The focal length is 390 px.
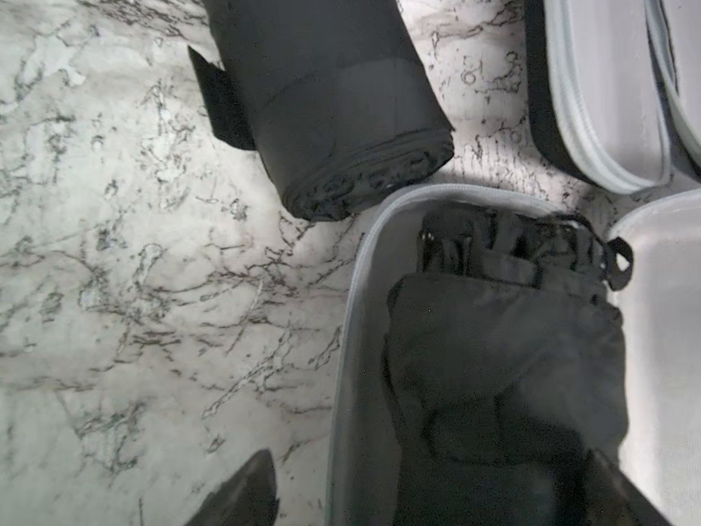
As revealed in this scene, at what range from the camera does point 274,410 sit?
5.61 inches

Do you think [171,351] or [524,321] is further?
[171,351]

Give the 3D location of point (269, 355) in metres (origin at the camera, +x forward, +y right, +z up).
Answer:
(0.145, -0.027, -0.030)

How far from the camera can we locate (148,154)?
15.4 cm

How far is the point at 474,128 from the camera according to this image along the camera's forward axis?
0.15 metres

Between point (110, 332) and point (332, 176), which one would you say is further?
point (110, 332)

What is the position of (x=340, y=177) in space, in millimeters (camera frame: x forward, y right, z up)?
(118, -2, 24)

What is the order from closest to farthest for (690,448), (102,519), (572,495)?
(572,495) < (690,448) < (102,519)

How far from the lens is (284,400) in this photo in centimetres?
14.3

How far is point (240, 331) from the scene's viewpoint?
146 millimetres

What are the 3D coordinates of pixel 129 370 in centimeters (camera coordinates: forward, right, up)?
(14.5, -7.0, -3.3)

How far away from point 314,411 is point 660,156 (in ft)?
0.56

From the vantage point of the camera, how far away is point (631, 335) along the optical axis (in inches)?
4.96

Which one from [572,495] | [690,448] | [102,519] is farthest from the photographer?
[102,519]

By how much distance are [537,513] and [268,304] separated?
0.10 metres

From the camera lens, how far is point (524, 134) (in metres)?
0.15

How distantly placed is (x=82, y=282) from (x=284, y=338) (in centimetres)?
6.8

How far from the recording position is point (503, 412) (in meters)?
0.09

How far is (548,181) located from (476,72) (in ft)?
0.17

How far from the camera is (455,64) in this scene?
0.16m

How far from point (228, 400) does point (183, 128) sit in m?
0.09

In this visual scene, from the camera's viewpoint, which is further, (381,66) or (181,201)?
(181,201)

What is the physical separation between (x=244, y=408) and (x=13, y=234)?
9.3 cm
